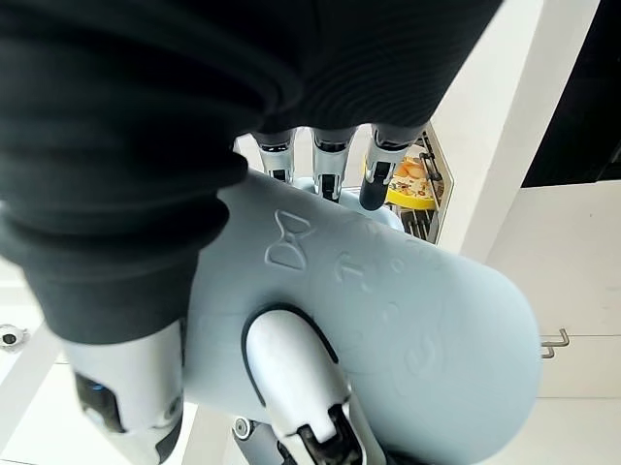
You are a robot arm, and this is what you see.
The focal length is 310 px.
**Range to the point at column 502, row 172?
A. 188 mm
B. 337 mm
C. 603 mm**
B

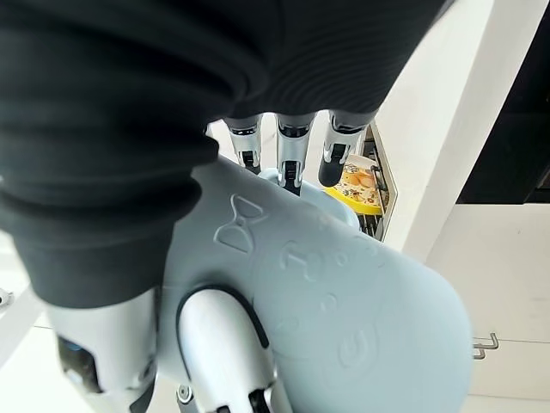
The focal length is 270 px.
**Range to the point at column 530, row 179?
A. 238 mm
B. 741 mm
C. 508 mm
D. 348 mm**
D

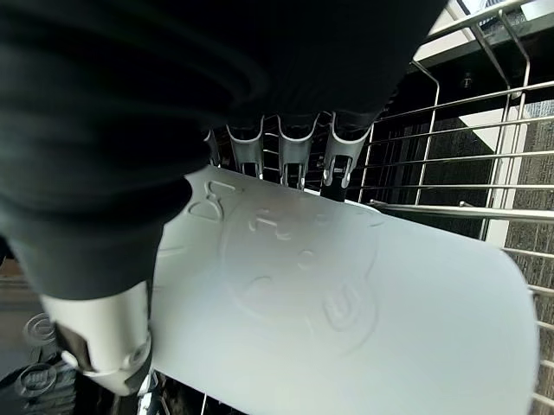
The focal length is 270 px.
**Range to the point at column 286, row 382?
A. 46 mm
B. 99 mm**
B

